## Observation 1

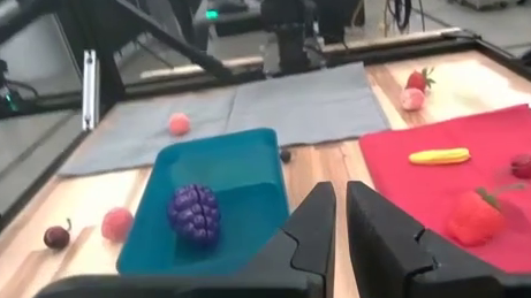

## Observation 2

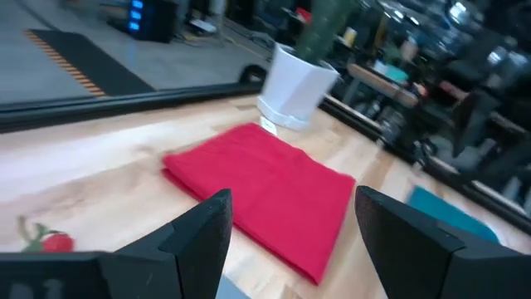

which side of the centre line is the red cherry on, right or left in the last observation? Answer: left
